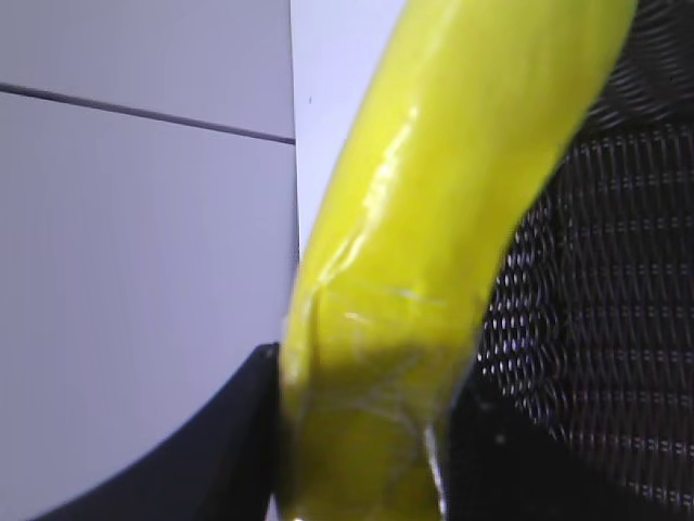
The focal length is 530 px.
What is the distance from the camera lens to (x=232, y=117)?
452mm

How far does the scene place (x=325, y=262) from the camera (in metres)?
0.09

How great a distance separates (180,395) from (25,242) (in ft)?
0.50

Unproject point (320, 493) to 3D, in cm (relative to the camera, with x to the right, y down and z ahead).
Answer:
(-0.5, 4.6, 9.8)

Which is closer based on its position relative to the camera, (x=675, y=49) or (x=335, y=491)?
(x=335, y=491)

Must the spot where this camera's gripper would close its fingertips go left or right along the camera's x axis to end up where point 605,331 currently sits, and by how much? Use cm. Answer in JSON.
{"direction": "right", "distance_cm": 12.1}

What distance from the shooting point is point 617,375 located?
252 mm

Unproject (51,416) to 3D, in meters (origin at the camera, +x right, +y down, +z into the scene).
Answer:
(-0.193, 0.113, 0.352)

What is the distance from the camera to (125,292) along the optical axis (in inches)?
15.51

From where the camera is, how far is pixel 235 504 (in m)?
0.08

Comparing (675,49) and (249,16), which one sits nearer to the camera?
(675,49)

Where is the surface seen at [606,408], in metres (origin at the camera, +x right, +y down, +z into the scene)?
(0.123, 0.078, 0.255)

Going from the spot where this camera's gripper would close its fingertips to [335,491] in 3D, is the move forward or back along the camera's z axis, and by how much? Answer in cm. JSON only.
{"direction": "back", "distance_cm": 2.3}

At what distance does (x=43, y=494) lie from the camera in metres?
0.34

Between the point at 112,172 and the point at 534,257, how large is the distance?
305mm

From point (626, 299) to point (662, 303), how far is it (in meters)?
0.01

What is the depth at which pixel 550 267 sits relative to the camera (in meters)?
0.28

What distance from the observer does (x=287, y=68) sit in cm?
42.6

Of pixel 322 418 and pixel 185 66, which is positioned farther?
pixel 185 66

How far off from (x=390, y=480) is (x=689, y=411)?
0.20m

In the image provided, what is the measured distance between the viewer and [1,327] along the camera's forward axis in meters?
0.34

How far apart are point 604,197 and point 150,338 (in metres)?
0.32

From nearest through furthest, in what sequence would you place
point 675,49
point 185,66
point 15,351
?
point 675,49
point 15,351
point 185,66

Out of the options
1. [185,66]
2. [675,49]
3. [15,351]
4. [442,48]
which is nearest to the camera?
[442,48]

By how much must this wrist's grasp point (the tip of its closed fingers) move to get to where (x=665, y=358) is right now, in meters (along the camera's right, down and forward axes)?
(0.139, 0.020, 0.118)

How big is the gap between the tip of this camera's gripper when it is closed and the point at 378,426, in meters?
0.03
